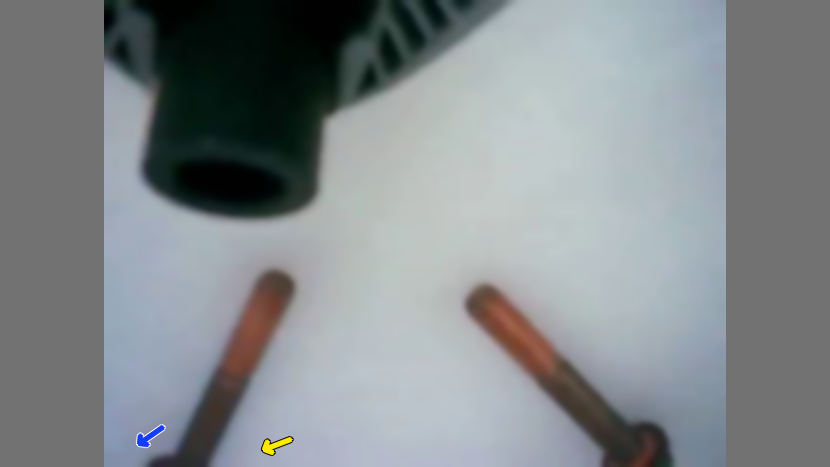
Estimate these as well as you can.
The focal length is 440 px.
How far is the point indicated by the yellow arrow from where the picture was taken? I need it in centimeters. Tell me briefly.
I'd estimate 18.7 centimeters.
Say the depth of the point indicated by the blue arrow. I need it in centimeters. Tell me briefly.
Estimated at 18.7 centimeters.
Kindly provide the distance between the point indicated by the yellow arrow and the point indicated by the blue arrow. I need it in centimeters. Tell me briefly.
5.4 centimeters
